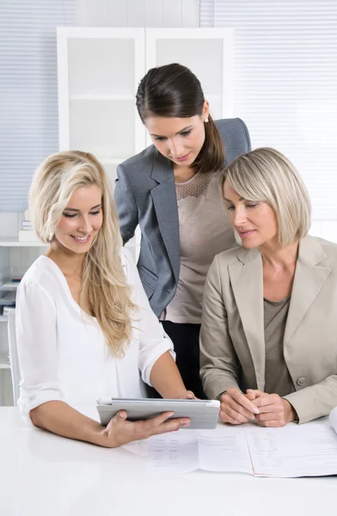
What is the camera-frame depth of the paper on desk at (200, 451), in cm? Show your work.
Edges: (148, 449), (249, 451)
Physical size across the line of sight ≈ 21.8 cm
Size in pixels = √((249 - 148)² + (451 - 449)²) = 101 px
Focal length ≈ 620 px
Distance = focal length × physical size / size in pixels = 620 × 21.8 / 101 = 133.8 cm
